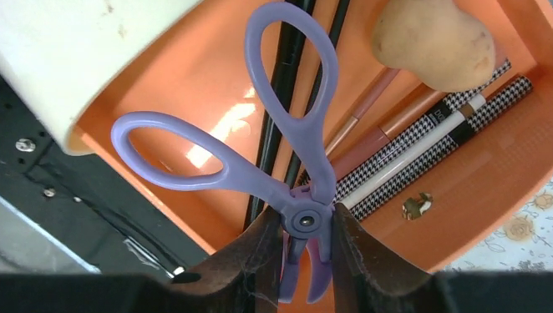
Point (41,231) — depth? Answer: About 42.4 centimeters
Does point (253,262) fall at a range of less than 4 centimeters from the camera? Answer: No
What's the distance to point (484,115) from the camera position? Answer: About 17.3 centimeters
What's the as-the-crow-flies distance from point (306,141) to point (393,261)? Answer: About 5.3 centimeters
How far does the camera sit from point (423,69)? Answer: About 14.6 centimeters
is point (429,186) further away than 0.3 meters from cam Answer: No
